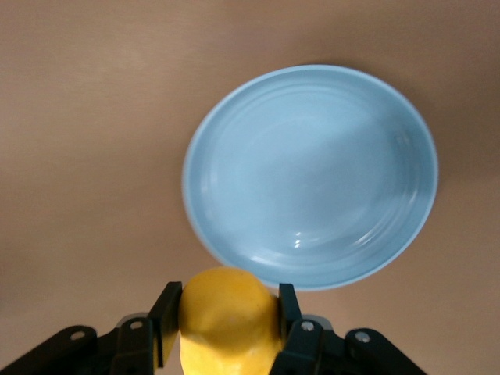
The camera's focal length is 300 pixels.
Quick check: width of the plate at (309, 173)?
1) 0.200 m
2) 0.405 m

1

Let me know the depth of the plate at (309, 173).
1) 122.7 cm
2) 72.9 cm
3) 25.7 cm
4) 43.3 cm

3

